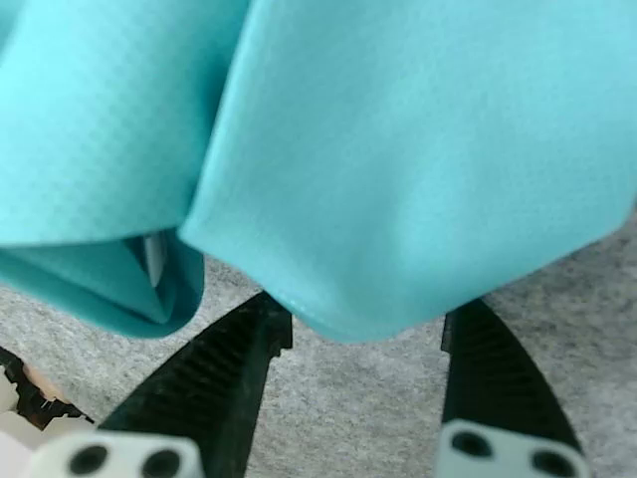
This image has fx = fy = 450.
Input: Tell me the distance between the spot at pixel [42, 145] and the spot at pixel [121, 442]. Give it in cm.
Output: 4.7 centimeters.
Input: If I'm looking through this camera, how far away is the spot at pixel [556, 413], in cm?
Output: 7.8 centimeters.
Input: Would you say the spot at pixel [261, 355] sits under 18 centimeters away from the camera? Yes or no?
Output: Yes.
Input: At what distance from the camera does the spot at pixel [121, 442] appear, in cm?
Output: 7.2 centimeters.
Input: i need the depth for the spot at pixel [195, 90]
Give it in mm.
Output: 64 millimeters.
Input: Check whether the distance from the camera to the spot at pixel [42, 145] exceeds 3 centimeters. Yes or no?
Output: Yes.
